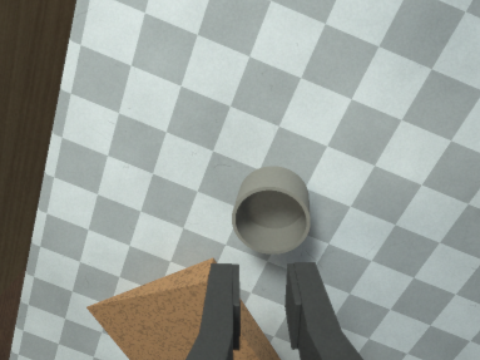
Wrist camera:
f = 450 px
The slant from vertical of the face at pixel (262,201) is 90°.
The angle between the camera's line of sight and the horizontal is 63°.
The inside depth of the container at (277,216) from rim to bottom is 0.7 inches.
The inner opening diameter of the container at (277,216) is 1.1 inches.
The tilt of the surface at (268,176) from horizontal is 89°.
